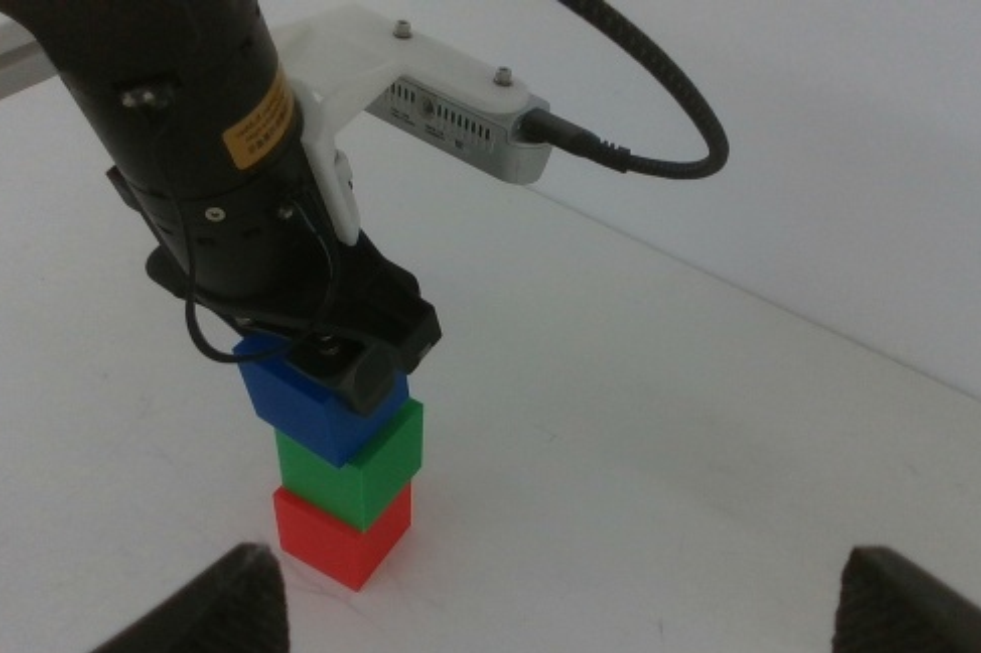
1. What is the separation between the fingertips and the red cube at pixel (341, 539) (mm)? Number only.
362
